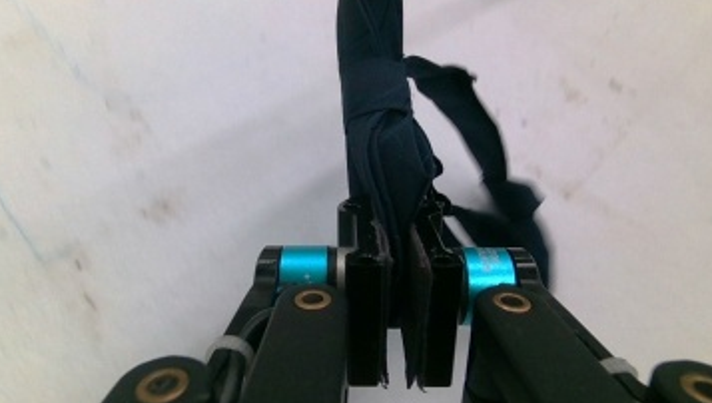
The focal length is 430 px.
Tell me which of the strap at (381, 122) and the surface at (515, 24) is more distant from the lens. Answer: surface at (515, 24)
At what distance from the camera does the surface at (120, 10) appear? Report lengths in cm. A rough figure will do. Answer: 24
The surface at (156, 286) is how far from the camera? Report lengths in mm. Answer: 149
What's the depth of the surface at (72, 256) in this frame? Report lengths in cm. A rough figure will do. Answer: 15
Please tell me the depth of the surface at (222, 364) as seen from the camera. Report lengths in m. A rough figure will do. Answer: 0.06
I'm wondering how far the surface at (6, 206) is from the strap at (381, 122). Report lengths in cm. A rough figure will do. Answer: 15
